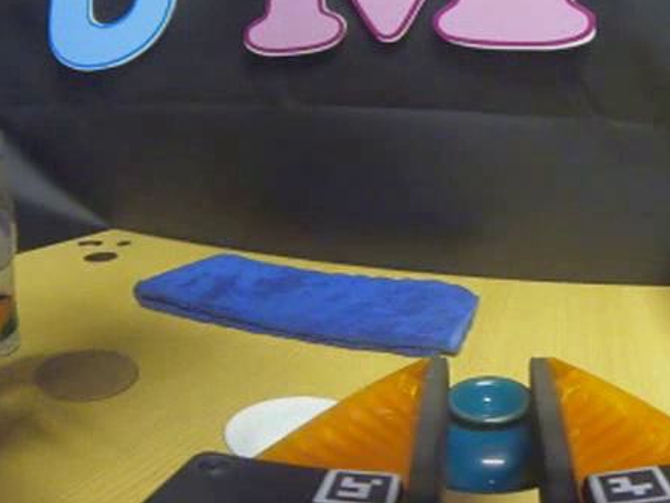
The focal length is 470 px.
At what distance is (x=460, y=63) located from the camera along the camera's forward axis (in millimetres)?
411

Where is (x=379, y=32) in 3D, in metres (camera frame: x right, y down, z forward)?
(0.032, -0.252, 0.425)

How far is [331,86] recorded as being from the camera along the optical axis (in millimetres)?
479

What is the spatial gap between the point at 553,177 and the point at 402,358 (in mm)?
258

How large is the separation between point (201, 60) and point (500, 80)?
379mm

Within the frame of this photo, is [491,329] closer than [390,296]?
Yes

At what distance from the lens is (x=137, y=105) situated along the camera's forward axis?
616mm

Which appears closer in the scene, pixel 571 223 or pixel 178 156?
pixel 571 223

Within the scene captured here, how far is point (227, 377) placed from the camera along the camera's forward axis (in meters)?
0.37

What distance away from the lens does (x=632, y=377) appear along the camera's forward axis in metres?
0.29

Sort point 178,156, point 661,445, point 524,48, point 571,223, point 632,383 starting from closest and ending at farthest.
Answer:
point 661,445
point 632,383
point 524,48
point 571,223
point 178,156

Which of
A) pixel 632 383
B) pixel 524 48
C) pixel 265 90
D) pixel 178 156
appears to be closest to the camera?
pixel 632 383

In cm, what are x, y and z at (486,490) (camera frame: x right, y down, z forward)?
(3.4, 7.4, 10.3)

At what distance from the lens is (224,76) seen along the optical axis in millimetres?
529

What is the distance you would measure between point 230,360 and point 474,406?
0.31m

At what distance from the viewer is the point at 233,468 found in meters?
0.08

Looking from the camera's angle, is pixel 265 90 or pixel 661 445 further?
pixel 265 90

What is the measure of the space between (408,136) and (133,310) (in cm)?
39.0

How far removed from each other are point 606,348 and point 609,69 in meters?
0.30

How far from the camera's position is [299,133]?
1.723ft

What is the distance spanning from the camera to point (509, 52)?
385 millimetres

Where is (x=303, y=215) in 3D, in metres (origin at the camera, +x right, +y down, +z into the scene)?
(-0.040, -0.050, 0.581)

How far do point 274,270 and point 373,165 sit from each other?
0.611 feet
